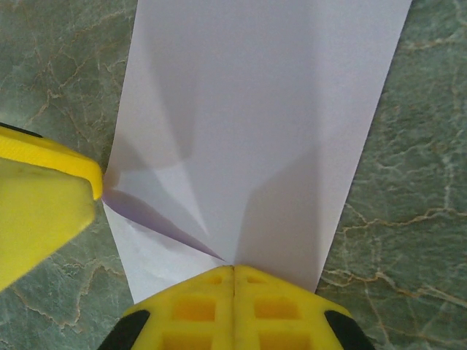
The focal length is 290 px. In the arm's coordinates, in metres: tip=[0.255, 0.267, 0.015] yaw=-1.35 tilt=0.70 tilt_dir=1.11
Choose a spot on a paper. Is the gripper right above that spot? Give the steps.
Paper: at (250, 96)
Spot straight below the gripper: (239, 278)
Gap right in the image: about 0.004 m
Gap up in the image: about 0.059 m
Image right, in the arm's axes = (cos(yaw), sin(yaw)) = (cos(-1.35), sin(-1.35)) = (0.219, -0.976)
Image up, in the arm's axes = (-sin(yaw), cos(yaw)) = (0.976, 0.219)
Move = gap right * image right + gap up * image up = 0.004 * (0.219, -0.976) + 0.059 * (0.976, 0.219) = (0.058, 0.009) m
New position = tip + move = (0.255, 0.267) + (0.058, 0.009) = (0.313, 0.276) m
Length of the move = sqrt(0.058^2 + 0.009^2) = 0.059 m
Lined up (within 0.02 m)? 0.059 >= 0.02, so no
